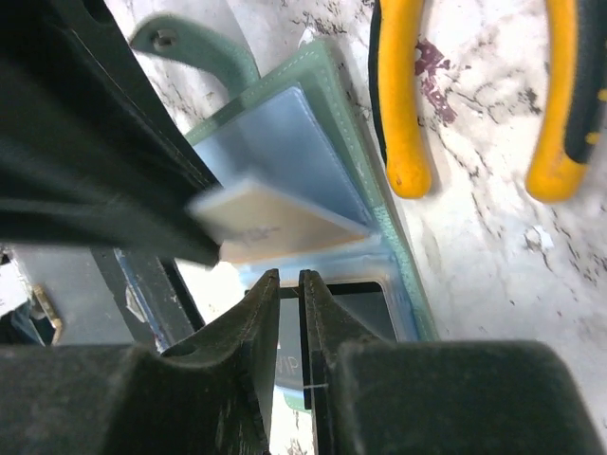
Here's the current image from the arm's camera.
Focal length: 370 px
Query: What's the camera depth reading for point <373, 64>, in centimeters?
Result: Roughly 10.6 centimeters.
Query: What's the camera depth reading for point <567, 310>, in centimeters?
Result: Roughly 10.7 centimeters.
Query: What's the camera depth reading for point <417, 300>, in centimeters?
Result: Roughly 13.7 centimeters.
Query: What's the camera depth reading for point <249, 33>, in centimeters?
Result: Roughly 14.9 centimeters.
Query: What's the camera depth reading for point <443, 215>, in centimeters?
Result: Roughly 12.2 centimeters.
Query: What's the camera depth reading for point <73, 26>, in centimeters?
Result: Roughly 9.2 centimeters.
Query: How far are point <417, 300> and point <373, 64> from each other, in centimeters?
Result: I get 8.3 centimeters.
